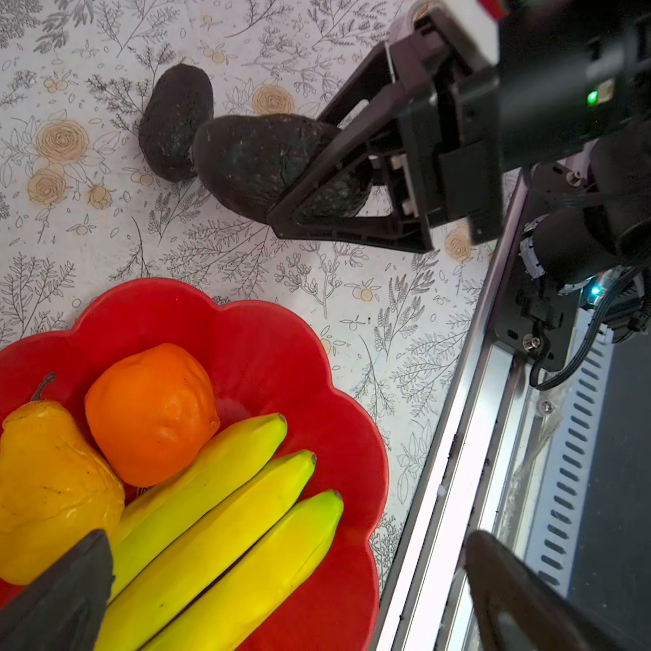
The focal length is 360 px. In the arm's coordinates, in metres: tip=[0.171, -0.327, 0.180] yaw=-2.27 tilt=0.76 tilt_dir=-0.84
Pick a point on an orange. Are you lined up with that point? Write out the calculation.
Orange: at (153, 419)
Going straight down, the gripper lands at: (264, 492)
Error right in the image ≈ -0.062 m
Error up in the image ≈ 0.037 m
Image right, in the arm's axes = (cos(yaw), sin(yaw)) = (cos(-2.27), sin(-2.27)) = (-0.644, -0.765)
Image up, in the arm's axes = (-sin(yaw), cos(yaw)) = (0.765, -0.644)
Move = error right × image right + error up × image up = -0.062 × (-0.644, -0.765) + 0.037 × (0.765, -0.644) = (0.068, 0.024) m
New position = tip + move = (0.171, -0.327) + (0.068, 0.024) = (0.239, -0.303) m
Length of the move = √(0.068² + 0.024²) = 0.072 m
Lined up (within 0.02 m)? 0.072 ≥ 0.02, so no
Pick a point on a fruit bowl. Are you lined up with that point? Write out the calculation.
Fruit bowl: at (254, 344)
Going straight down, the gripper lands at: (264, 492)
Error right in the image ≈ -0.008 m
Error up in the image ≈ 0.085 m
Image right, in the arm's axes = (cos(yaw), sin(yaw)) = (cos(-2.27), sin(-2.27)) = (-0.644, -0.765)
Image up, in the arm's axes = (-sin(yaw), cos(yaw)) = (0.765, -0.644)
Move = error right × image right + error up × image up = -0.008 × (-0.644, -0.765) + 0.085 × (0.765, -0.644) = (0.070, -0.049) m
New position = tip + move = (0.171, -0.327) + (0.070, -0.049) = (0.241, -0.376) m
Length of the move = √(0.070² + (-0.049)²) = 0.085 m
Lined up (within 0.02 m)? 0.085 ≥ 0.02, so no
